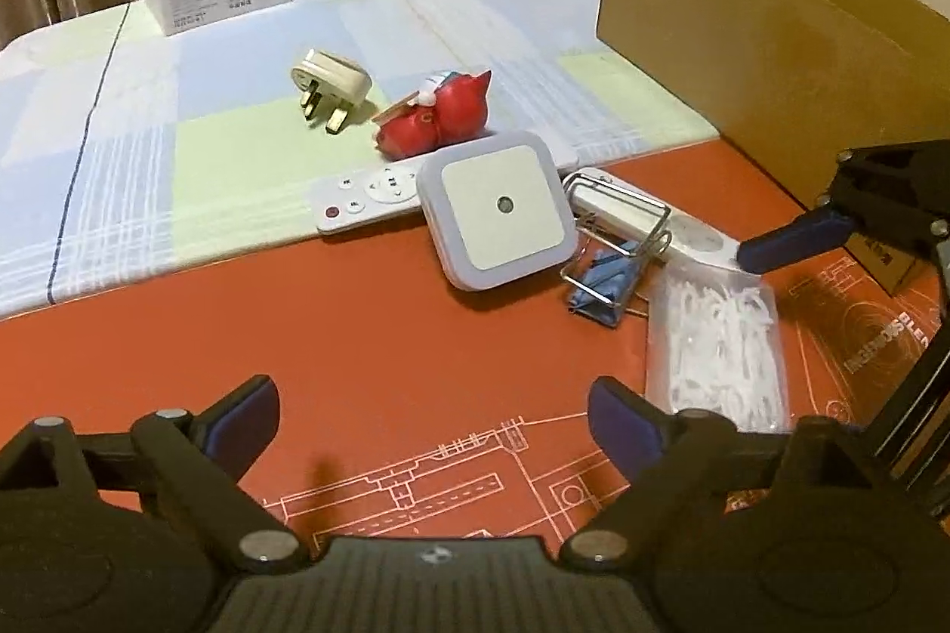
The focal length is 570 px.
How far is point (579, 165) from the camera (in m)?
0.328
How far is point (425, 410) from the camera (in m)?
0.215
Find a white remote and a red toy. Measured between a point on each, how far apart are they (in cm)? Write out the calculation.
White remote: pixel (372, 195), depth ≈ 28.8 cm
Red toy: pixel (451, 113), depth ≈ 30.9 cm
Offset across the image ≈ 6.3 cm
Depth offset = 30.9 - 28.8 = 2.1 cm
Total distance = √(offset across the image² + depth offset²) = √(6.3² + 2.1²) = 6.6 cm
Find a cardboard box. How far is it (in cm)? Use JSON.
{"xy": [804, 55], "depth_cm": 27.2}
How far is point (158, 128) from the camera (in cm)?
35.1
